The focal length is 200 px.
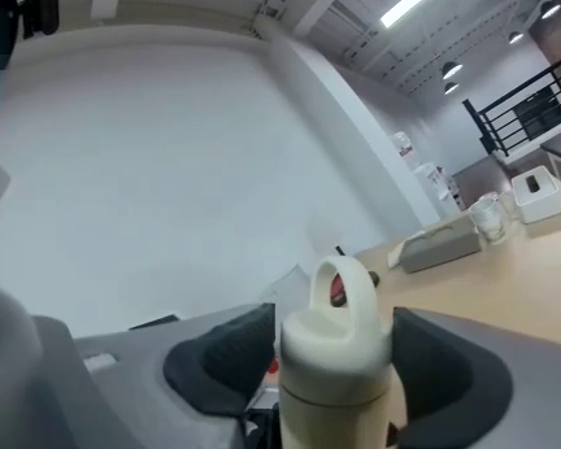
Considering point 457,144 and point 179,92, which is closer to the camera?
point 179,92

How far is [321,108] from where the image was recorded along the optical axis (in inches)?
51.83

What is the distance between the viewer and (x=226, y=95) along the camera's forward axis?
3.526ft

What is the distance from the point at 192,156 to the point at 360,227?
40.75 inches

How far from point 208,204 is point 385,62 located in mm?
4463

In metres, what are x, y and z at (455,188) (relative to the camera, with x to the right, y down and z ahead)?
(2.468, -0.500, 2.058)

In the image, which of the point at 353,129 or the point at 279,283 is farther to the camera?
the point at 353,129

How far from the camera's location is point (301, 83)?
1333 millimetres

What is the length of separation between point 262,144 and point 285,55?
0.984 meters

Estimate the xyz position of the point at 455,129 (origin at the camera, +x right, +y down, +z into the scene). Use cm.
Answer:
(433.1, -247.7, 336.5)

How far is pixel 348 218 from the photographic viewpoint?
117.8 cm

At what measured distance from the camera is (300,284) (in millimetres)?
678

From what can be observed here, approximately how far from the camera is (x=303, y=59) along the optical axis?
1248mm

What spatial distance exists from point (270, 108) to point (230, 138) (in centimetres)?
44.9

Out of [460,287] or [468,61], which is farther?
[468,61]

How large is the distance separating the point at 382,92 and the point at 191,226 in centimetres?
407.0

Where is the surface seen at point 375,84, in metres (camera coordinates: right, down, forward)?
(1.720, -2.749, 2.958)

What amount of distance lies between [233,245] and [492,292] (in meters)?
0.826

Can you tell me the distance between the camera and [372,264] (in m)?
0.796

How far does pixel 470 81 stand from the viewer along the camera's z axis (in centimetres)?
265.0

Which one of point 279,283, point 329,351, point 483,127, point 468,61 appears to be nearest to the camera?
point 329,351

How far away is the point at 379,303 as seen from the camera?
0.517m

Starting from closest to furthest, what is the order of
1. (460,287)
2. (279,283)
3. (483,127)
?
(460,287)
(279,283)
(483,127)
